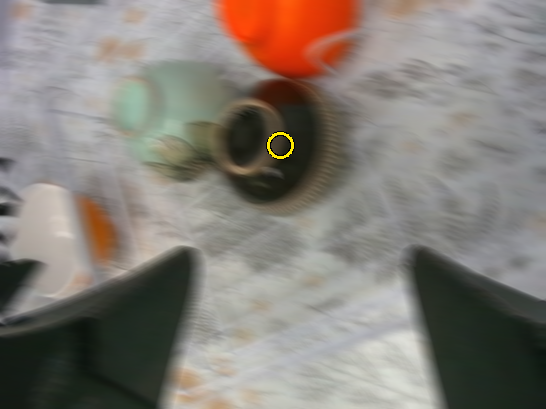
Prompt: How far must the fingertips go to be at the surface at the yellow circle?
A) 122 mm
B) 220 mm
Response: A

